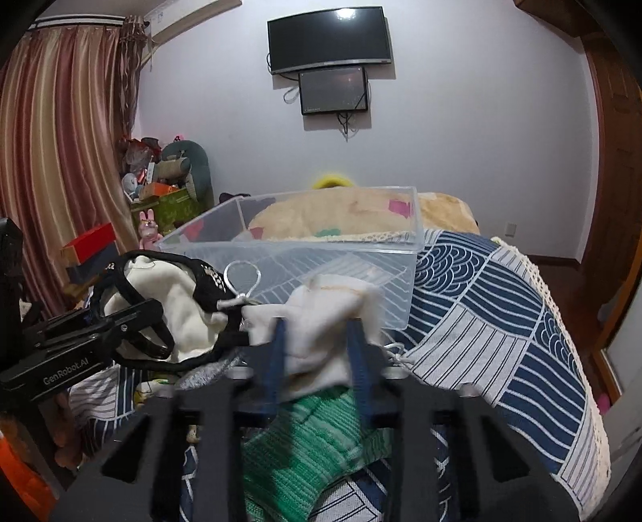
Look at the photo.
Input: How far from the camera would you say the surface at [470, 339] is?
Output: Approximately 6 inches.
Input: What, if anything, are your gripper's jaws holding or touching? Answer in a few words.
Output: Possibly the white and green fabric between them
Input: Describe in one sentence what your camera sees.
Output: A black gripper is over a bed with a blue and white patterned cover, where a clear plastic bin and some fabric items lie, in a room with striped curtains and a wall-mounted screen.
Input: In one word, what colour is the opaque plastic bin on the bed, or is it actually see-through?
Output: See-through
Input: Report the depth value at the surface at [138, 200].
Output: Approximately 53 inches.
Input: Range to the point at [329, 317]?
Output: Approximately 5 inches.
Input: What is the distance between the camera and the surface at [489, 115]?
Output: Approximately 41 inches.
